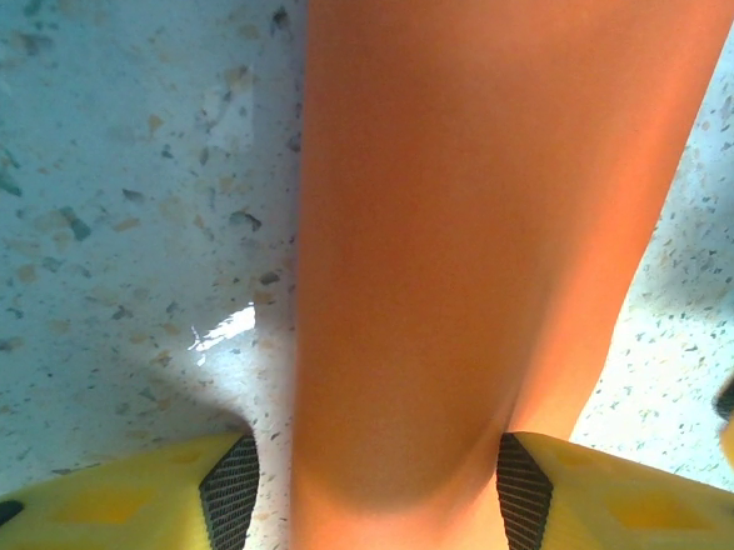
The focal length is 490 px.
The photo places the point at column 205, row 341 at a depth of 0.078 m.
The camera sees the point at column 131, row 376 at a depth of 0.076 m.
From the point at column 657, row 528 to the point at column 385, row 108 it is 0.064 m.
In the real scene, the point at column 131, row 376 and the point at column 204, row 243 are separated by 0.025 m, point to point.
A string stretched from the point at column 579, row 178 to the point at column 79, row 463 would measure 0.099 m.
Of the point at column 579, row 178 and the point at column 657, row 528, the one farther from the camera is the point at column 579, row 178.
The depth at the point at column 385, row 108 is 0.067 m.
